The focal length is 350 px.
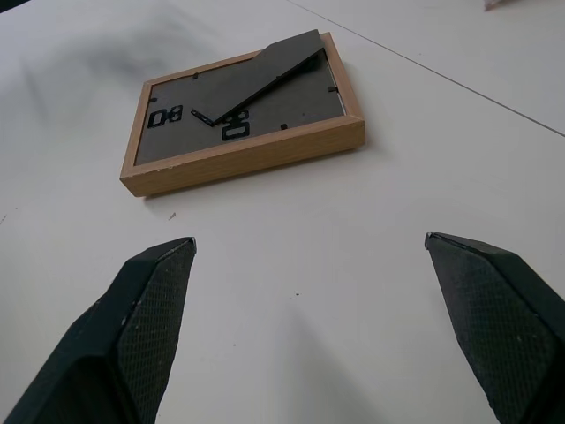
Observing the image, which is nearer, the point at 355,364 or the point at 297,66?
the point at 355,364

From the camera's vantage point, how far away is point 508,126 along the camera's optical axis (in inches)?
8.00

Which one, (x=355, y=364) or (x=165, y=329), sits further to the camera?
(x=355, y=364)

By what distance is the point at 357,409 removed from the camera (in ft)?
0.43

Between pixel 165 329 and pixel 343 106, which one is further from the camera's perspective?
pixel 343 106

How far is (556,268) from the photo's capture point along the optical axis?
0.15 m

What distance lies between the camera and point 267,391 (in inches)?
5.54

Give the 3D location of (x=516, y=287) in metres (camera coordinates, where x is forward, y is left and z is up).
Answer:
(0.066, -0.046, -0.015)

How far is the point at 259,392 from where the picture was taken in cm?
14.1

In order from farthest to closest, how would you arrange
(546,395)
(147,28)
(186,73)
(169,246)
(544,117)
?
(147,28), (186,73), (544,117), (169,246), (546,395)

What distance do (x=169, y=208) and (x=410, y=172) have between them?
0.15 metres

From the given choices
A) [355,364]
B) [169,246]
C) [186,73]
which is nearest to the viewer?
[169,246]

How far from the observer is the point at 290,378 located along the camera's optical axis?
0.468 feet

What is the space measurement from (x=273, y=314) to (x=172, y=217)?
96 mm

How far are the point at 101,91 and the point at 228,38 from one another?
0.446ft

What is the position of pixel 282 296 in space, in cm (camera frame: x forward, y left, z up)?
(16.6, -0.2, -4.0)

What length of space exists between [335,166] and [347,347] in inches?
4.27

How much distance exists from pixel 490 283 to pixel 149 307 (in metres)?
0.07

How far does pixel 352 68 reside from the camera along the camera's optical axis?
272 mm

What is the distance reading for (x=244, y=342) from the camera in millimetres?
155

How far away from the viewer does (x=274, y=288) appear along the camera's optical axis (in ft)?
0.56

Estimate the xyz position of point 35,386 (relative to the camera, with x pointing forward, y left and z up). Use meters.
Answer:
(0.053, 0.037, -0.027)

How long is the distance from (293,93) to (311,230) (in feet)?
0.33
